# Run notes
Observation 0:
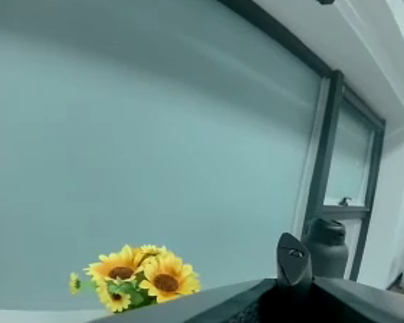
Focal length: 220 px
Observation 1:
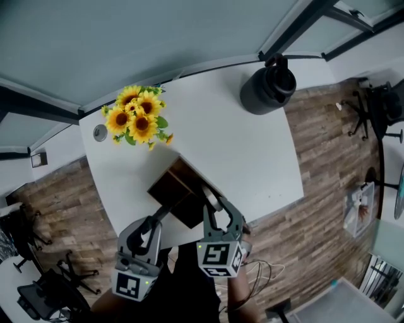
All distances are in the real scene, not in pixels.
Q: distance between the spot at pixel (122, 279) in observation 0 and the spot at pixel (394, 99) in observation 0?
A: 170.7 cm
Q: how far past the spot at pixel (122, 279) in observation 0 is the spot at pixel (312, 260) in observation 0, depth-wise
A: 13.7 cm
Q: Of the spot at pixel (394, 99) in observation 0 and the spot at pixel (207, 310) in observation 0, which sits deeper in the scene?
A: the spot at pixel (394, 99) in observation 0
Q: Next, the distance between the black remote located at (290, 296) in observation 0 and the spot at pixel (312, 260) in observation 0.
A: 43.3 cm
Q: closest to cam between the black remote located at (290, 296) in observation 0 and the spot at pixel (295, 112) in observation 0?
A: the black remote located at (290, 296) in observation 0
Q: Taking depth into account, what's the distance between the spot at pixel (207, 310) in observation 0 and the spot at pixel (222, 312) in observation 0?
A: 0.5 cm
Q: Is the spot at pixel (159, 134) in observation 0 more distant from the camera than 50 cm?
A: yes
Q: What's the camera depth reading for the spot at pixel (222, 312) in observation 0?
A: 7.2 cm
